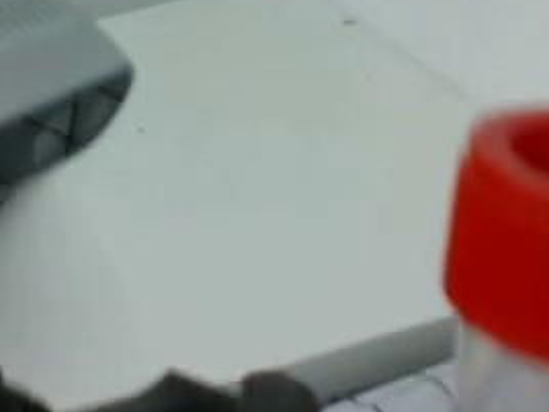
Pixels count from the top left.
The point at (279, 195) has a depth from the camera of 86.2 centimeters.
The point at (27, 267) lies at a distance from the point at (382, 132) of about 28.0 centimeters.
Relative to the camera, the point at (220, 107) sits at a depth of 98.6 centimeters.
